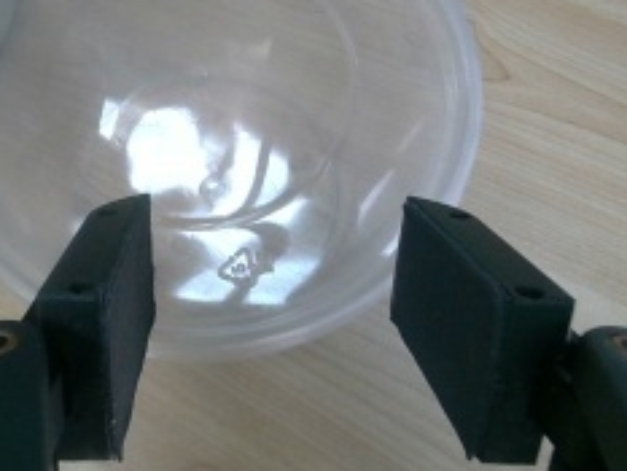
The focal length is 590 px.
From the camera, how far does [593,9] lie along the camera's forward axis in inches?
8.85

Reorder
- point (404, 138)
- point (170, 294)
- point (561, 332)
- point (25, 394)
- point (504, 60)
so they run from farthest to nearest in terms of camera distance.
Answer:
point (504, 60)
point (404, 138)
point (170, 294)
point (561, 332)
point (25, 394)

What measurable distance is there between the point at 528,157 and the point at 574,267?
3.7 centimetres

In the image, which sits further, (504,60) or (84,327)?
(504,60)

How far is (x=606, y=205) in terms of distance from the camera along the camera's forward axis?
0.654 ft

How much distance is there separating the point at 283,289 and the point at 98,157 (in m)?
0.07

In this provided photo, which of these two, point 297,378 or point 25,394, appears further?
point 297,378

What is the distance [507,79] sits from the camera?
0.21 m

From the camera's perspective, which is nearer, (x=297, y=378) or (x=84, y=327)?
(x=84, y=327)

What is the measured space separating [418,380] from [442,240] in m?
0.09

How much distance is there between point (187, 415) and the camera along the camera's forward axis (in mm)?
160

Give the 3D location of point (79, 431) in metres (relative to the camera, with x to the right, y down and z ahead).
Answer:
(-0.031, 0.026, 0.073)

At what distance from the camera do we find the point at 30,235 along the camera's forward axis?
0.16m

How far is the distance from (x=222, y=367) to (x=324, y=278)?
3.9 cm

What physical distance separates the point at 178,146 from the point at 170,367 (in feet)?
0.22

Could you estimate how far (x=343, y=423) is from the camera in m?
0.17

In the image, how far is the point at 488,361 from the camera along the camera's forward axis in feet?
0.27

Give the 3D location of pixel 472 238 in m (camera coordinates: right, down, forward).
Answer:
(0.023, 0.000, 0.092)

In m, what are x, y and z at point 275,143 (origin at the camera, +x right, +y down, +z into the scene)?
(-0.012, -0.028, 0.180)

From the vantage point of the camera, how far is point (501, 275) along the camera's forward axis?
8.2 centimetres

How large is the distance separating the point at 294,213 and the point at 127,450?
0.267 ft

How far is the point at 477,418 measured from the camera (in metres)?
0.08

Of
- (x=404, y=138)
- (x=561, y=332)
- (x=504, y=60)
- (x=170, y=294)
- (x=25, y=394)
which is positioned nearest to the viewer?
(x=25, y=394)
